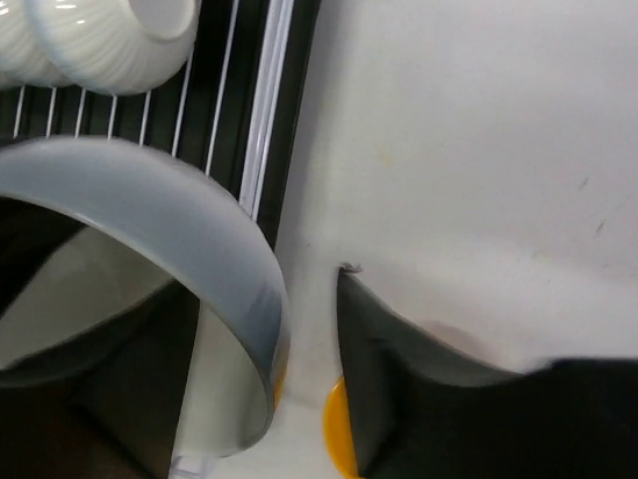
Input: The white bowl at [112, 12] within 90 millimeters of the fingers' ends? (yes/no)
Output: no
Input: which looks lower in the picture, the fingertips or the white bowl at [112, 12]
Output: the fingertips
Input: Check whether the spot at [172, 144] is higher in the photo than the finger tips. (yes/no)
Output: yes
